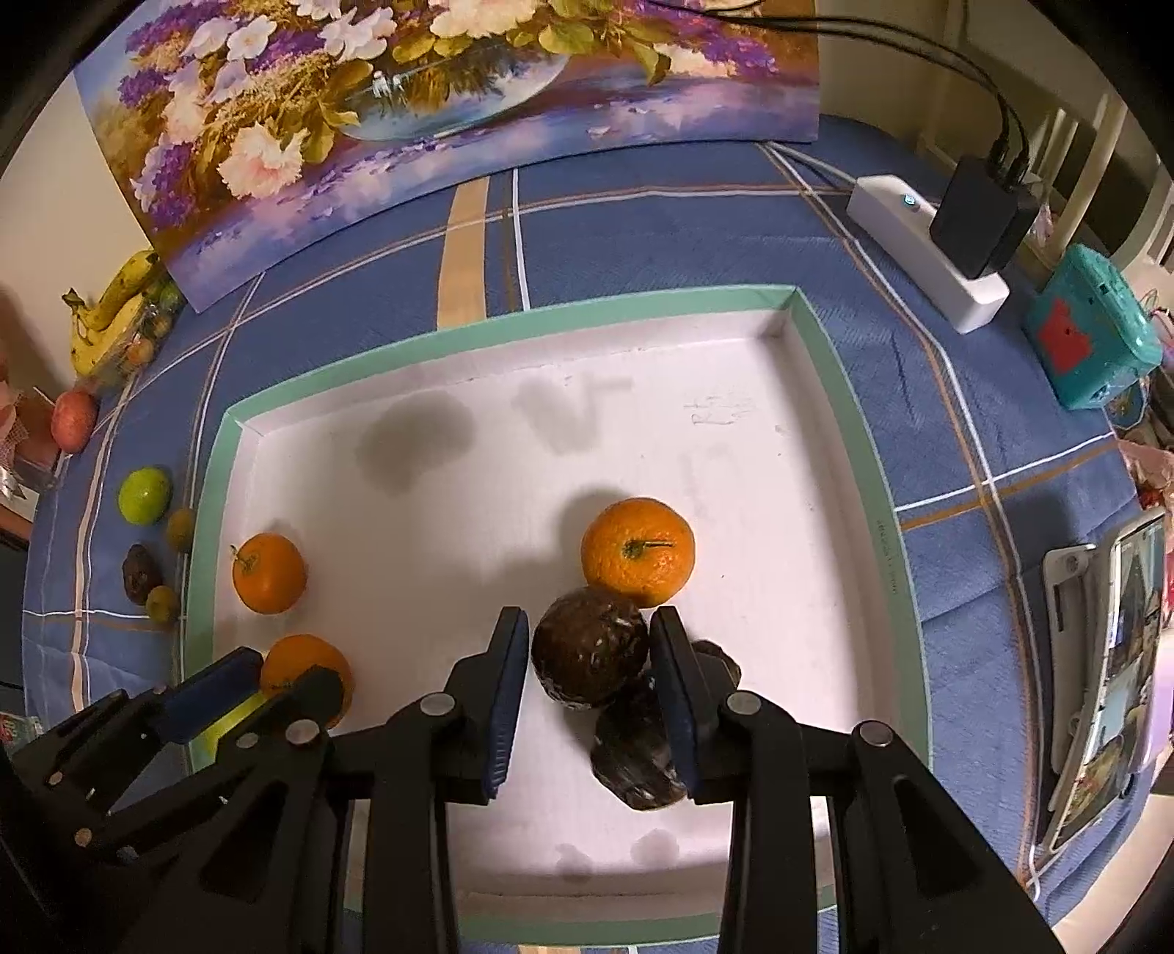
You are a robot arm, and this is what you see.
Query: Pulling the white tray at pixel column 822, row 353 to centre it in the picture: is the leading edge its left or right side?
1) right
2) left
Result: 2)
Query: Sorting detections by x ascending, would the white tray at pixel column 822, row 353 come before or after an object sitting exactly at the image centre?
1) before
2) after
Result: 2)
